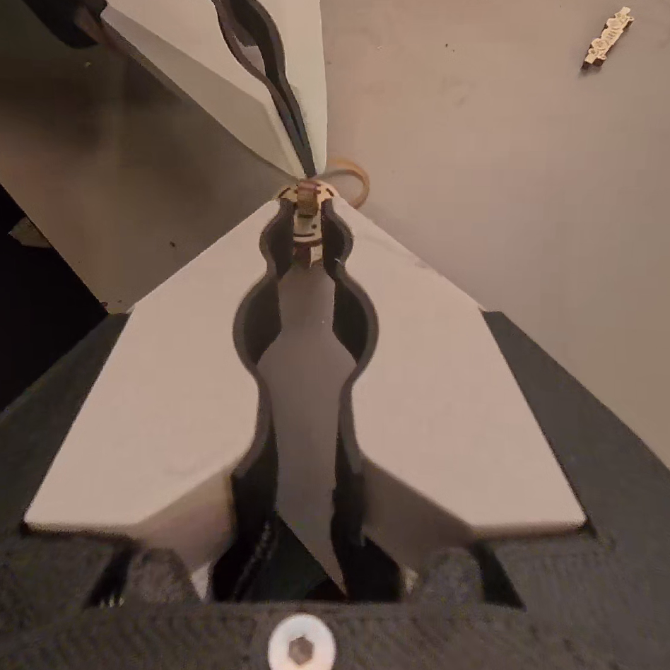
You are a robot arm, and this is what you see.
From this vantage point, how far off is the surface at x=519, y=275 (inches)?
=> Approximately 6.9 in.
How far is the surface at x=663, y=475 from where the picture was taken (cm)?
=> Close to 7.4 cm.
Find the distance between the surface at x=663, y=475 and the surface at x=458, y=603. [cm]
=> Roughly 3.2 cm.
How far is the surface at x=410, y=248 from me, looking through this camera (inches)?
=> Roughly 7.1 in from the viewpoint.
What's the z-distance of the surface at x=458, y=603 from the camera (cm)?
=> The camera is 6.1 cm from the surface at x=458, y=603.
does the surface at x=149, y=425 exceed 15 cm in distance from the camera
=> no
